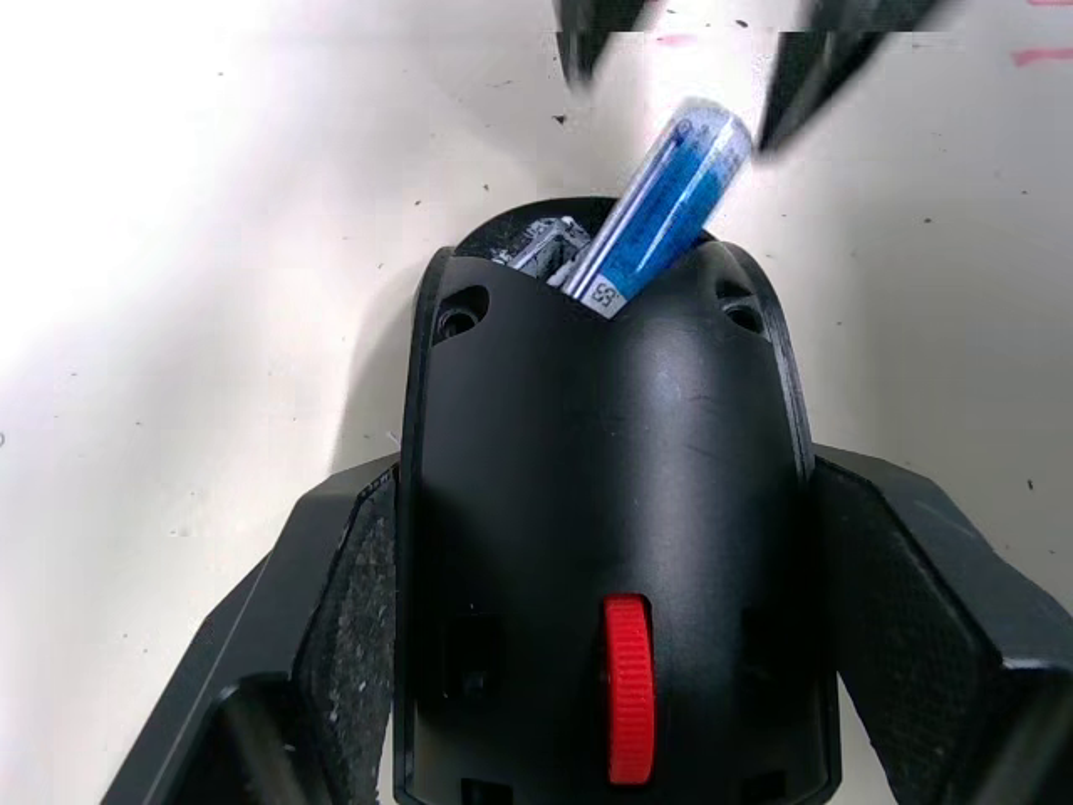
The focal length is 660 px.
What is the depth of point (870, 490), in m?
0.07
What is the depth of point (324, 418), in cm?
11.9
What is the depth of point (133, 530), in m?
0.11
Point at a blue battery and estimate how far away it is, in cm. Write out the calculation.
Position in the image: (654, 225)
Opposite edges: (627, 189), (699, 235)
Span in the image = sqrt((699 - 627)**2 + (235 - 189)**2) = 85 px
Physical span ~ 1.4 cm
Distance = focal length * physical span / span in the image = 660 * 1.4 / 85 = 10.9 cm
